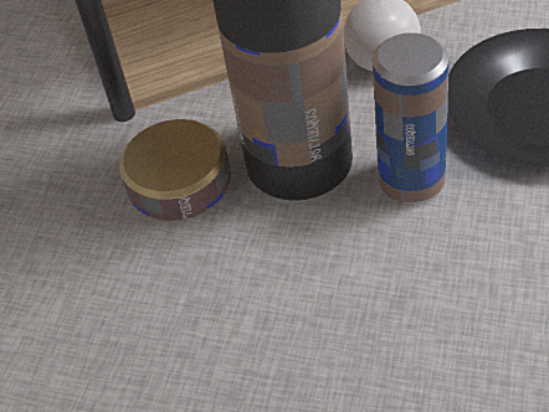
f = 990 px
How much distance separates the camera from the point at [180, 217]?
0.777 metres.
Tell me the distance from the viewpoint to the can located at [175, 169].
0.771 metres.
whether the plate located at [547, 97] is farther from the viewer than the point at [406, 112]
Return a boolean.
True
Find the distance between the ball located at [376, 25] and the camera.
0.817 metres.
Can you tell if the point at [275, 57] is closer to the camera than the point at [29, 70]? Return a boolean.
True
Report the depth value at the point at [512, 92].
0.828 metres.
